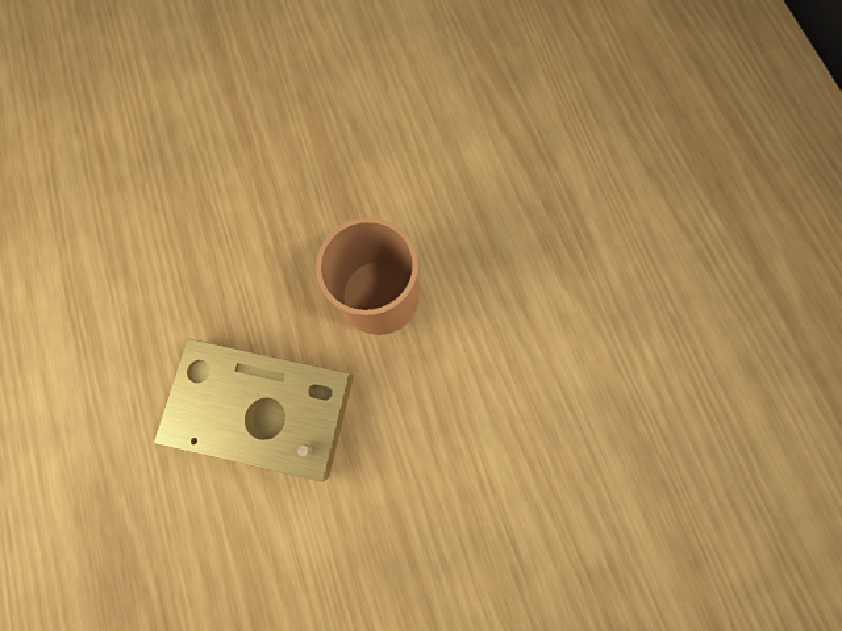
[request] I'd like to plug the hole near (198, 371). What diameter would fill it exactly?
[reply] 2 cm
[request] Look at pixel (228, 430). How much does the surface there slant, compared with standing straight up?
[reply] 90°
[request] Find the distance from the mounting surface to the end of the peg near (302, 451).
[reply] 1 cm
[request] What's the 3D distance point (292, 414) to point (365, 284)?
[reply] 13 cm
